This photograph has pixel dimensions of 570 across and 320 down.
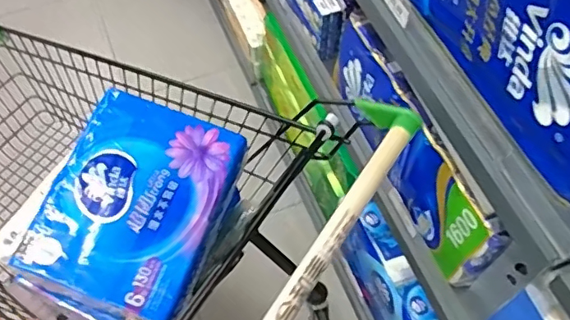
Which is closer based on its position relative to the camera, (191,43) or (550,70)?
(550,70)

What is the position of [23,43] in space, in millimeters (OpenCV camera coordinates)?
(-509, -226, 1021)

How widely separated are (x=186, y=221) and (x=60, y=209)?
155 millimetres

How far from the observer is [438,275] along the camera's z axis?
97.0 cm

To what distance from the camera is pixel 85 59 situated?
0.953 metres

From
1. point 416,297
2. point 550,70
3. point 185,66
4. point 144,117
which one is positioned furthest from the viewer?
point 185,66

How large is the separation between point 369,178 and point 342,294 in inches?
32.38

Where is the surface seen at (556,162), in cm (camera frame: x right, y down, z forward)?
(31.4, 0.4, 62.3)

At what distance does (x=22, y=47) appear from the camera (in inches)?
40.81

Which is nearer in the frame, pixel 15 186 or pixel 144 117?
pixel 144 117

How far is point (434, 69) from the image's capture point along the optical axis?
0.771m

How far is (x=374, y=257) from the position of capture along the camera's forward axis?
1.228 m

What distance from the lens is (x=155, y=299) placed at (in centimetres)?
62.0

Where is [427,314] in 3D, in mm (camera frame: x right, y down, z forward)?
(299, 326, 1115)

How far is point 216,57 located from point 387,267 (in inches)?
60.80

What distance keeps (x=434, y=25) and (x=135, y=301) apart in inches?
21.39

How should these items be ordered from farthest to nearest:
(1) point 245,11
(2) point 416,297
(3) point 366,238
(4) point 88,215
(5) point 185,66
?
(5) point 185,66, (1) point 245,11, (3) point 366,238, (2) point 416,297, (4) point 88,215

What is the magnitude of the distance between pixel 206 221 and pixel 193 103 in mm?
291

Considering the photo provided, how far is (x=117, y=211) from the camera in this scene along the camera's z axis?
0.659 meters

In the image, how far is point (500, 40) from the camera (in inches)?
25.14

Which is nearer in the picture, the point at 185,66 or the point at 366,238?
the point at 366,238

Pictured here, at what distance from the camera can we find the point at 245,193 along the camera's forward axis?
98.4cm

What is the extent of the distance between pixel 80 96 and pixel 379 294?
2.554 ft
